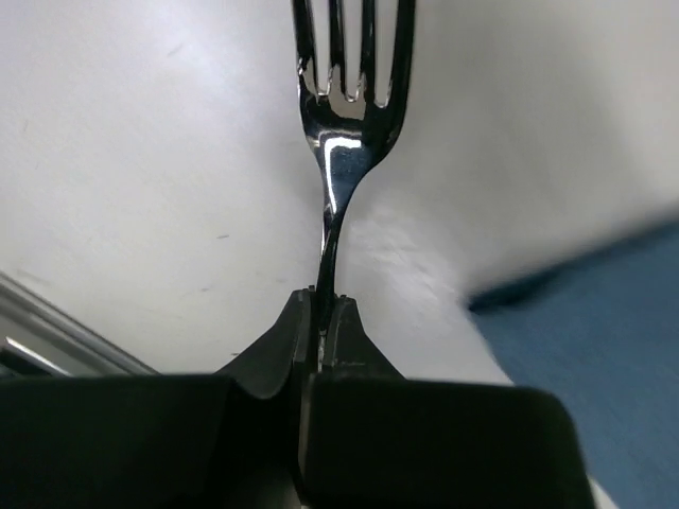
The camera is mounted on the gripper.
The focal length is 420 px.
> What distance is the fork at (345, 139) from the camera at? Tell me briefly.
Close to 12.6 cm.
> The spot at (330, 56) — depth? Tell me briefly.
I'd say 12.1 cm.
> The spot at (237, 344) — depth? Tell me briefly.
The depth is 22.8 cm.
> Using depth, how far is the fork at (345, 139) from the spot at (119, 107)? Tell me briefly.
Around 8.9 cm.
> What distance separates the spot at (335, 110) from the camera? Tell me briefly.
Somewhere near 12.4 cm.
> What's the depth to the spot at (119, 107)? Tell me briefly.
Roughly 15.2 cm.
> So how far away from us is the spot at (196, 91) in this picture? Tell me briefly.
It's 14.5 cm away.
